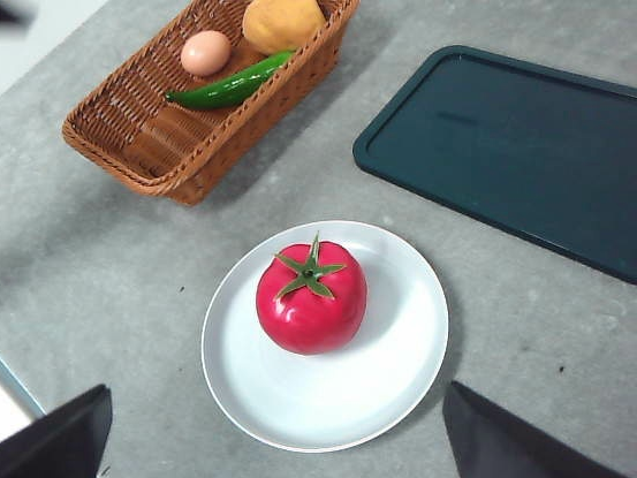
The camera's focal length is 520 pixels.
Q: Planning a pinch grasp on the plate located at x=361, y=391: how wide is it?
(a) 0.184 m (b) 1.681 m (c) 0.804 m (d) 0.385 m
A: (a) 0.184 m
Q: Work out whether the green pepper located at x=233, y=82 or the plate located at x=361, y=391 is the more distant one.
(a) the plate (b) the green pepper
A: (b) the green pepper
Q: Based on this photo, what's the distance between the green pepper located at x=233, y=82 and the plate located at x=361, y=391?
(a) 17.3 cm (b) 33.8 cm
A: (b) 33.8 cm
